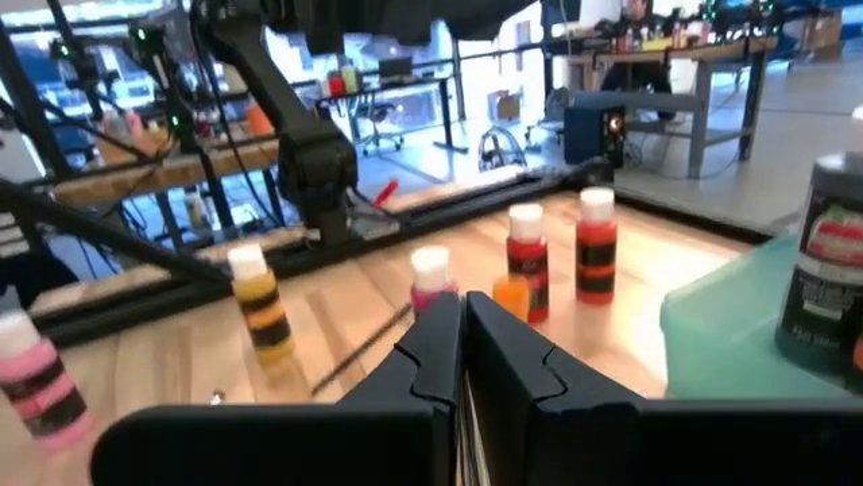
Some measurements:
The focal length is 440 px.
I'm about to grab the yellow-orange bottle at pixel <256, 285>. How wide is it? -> About 0.030 meters.
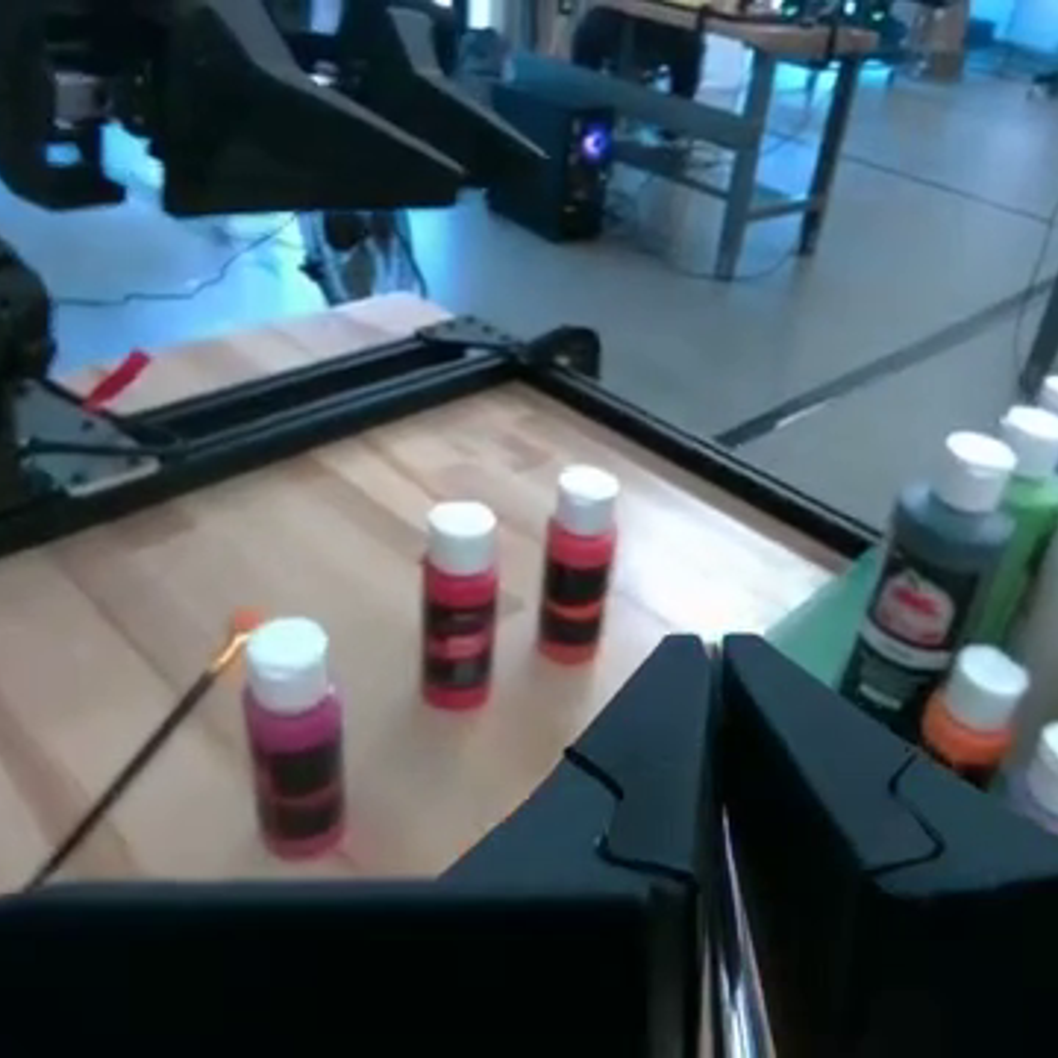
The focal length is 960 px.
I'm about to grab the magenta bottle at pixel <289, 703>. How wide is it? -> About 0.032 meters.
